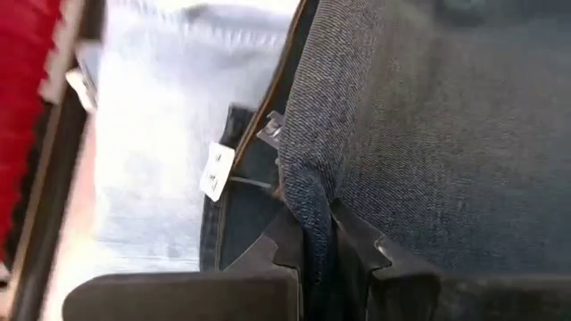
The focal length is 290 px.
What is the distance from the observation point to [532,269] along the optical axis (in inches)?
6.53

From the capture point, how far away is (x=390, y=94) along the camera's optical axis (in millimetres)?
167

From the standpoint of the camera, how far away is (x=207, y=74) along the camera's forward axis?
0.895 feet

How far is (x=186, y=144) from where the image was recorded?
0.902ft

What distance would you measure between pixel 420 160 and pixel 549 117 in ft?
0.331

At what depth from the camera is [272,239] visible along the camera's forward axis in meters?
0.071

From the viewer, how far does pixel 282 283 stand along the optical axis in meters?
0.034

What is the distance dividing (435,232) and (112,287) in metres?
0.163

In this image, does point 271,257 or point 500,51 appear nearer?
point 271,257

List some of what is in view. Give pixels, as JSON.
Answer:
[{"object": "light blue cloth", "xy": [161, 142]}]

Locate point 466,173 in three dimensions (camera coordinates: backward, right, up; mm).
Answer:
(-170, 105, -6)

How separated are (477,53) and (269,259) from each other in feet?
0.674

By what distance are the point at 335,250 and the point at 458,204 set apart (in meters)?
0.120

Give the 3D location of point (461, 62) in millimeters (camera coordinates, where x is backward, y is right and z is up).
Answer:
(-187, 113, 66)

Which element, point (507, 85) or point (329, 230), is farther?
point (507, 85)

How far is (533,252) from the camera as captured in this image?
6.61 inches

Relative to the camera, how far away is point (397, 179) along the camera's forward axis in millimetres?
159

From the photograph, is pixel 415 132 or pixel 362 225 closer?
pixel 362 225
